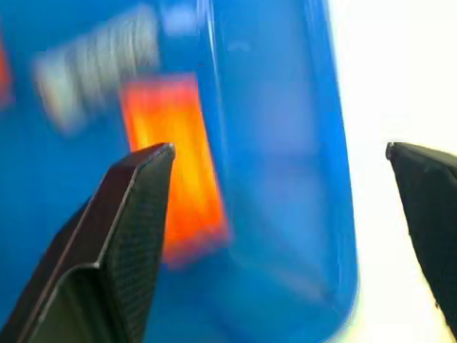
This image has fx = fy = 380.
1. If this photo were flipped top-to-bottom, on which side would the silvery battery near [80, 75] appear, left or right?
left
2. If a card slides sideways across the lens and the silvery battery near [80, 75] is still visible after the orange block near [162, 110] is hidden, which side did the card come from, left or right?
right
